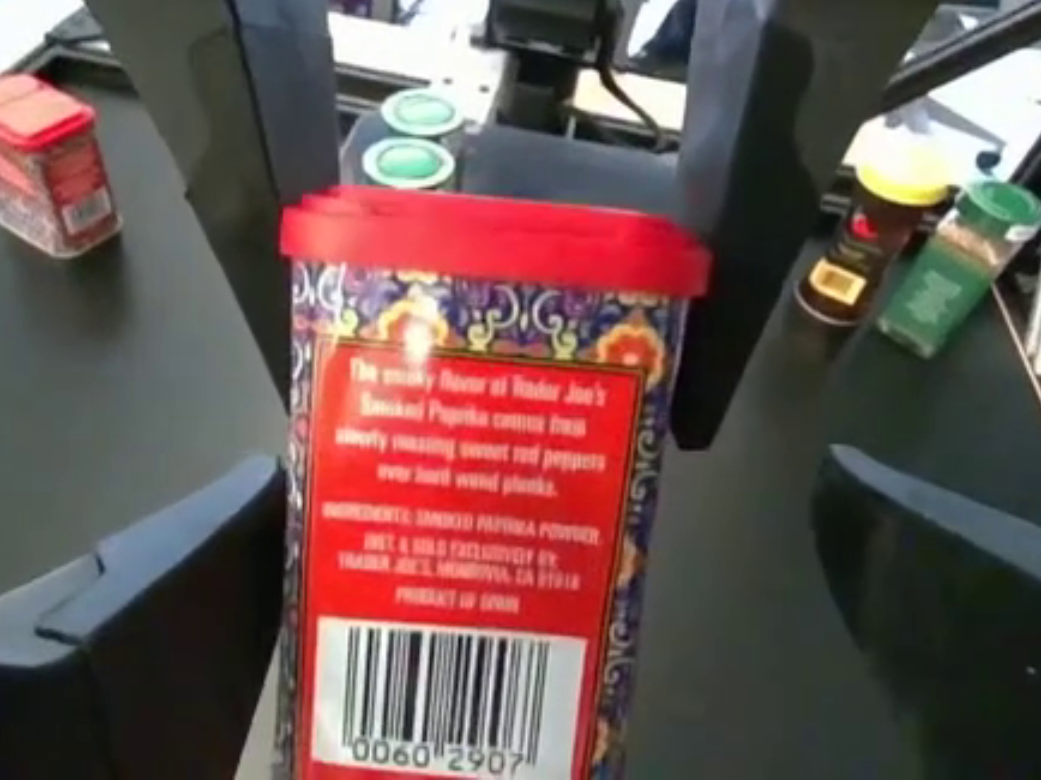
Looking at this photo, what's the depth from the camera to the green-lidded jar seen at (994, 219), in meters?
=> 0.494 meters
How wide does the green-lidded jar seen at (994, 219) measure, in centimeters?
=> 4.9 centimeters
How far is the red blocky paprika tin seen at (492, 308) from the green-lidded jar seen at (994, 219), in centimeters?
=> 53.9 centimeters
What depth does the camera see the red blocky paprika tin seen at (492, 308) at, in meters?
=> 0.074 meters
